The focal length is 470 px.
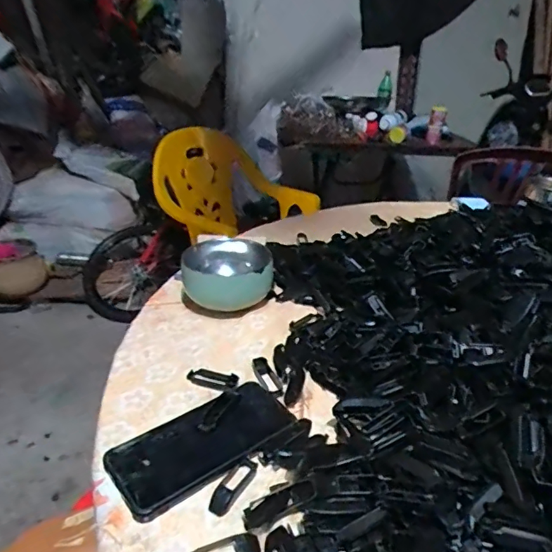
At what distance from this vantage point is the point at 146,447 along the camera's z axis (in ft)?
1.367

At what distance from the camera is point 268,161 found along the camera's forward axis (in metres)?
2.194

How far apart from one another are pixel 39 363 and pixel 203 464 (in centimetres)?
164.2

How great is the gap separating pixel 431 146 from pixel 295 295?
1725 millimetres

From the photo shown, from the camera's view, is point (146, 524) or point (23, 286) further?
point (23, 286)

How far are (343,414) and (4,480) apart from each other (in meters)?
1.265

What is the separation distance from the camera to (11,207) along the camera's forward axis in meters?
2.143

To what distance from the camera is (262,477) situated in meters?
0.408

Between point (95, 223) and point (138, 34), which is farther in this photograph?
point (138, 34)

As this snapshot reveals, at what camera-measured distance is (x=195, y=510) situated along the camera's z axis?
0.378m

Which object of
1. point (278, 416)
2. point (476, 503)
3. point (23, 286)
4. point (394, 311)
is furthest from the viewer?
point (23, 286)

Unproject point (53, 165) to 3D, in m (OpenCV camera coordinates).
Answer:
(-0.975, -0.482, 2.075)

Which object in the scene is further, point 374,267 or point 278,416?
point 374,267

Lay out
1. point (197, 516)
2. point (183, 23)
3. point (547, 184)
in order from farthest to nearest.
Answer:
point (183, 23) > point (547, 184) > point (197, 516)

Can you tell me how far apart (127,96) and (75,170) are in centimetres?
74.1

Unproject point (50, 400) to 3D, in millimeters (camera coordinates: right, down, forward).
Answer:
(-775, 426, 1628)

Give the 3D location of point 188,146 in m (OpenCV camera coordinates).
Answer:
(-0.327, -0.484, 1.774)

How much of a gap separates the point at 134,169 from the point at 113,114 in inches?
14.10

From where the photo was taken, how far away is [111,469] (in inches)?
15.60

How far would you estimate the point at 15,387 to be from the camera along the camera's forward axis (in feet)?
5.380

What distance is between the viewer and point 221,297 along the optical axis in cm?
61.7

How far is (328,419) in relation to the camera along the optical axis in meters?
0.472

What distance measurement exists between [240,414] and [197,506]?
0.309 ft
